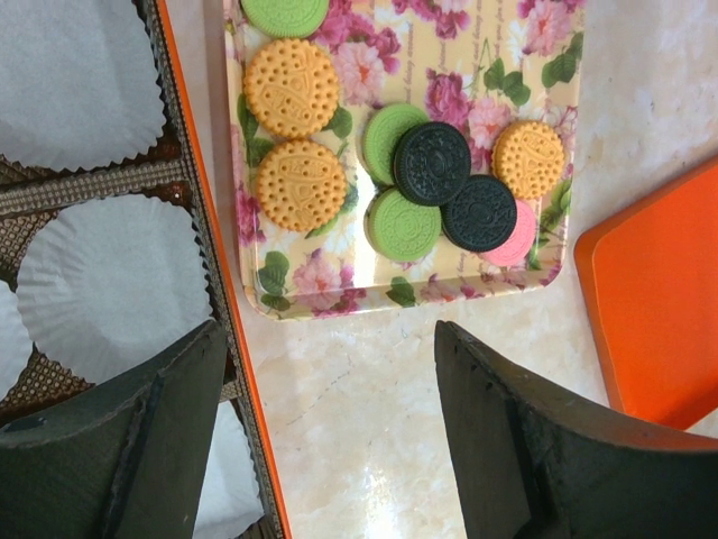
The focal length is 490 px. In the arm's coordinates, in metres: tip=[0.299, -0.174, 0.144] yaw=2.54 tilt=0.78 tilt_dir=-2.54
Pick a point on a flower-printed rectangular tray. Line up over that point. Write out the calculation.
Flower-printed rectangular tray: at (477, 58)
Spot straight below the gripper: (254, 273)
Gap right in the image: about 0.134 m
Gap up in the image: about 0.121 m
Image right, in the arm's axes = (cos(yaw), sin(yaw)) = (cos(2.54), sin(2.54)) = (-0.824, 0.566)
Image up, in the arm's axes = (-sin(yaw), cos(yaw)) = (-0.566, -0.824)
Move = gap right * image right + gap up * image up = 0.134 * (-0.824, 0.566) + 0.121 * (-0.566, -0.824) = (-0.179, -0.024) m
Target = tip + move = (0.299, -0.174) + (-0.179, -0.024) = (0.120, -0.198) m
Length of the move = sqrt((-0.179)^2 + (-0.024)^2) = 0.181 m
Lined up to begin with (within 0.02 m)? 0.181 >= 0.02, so no
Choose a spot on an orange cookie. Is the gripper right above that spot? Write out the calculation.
Orange cookie: at (292, 87)
Spot straight below the gripper: (254, 273)
Gap right in the image: about 0.019 m
Gap up in the image: about 0.096 m
Image right, in the arm's axes = (cos(yaw), sin(yaw)) = (cos(2.54), sin(2.54)) = (-0.824, 0.566)
Image up, in the arm's axes = (-sin(yaw), cos(yaw)) = (-0.566, -0.824)
Move = gap right * image right + gap up * image up = 0.019 * (-0.824, 0.566) + 0.096 * (-0.566, -0.824) = (-0.070, -0.068) m
Target = tip + move = (0.299, -0.174) + (-0.070, -0.068) = (0.229, -0.242) m
Length of the move = sqrt((-0.070)^2 + (-0.068)^2) = 0.098 m
Lined up (within 0.02 m)? 0.098 >= 0.02, so no
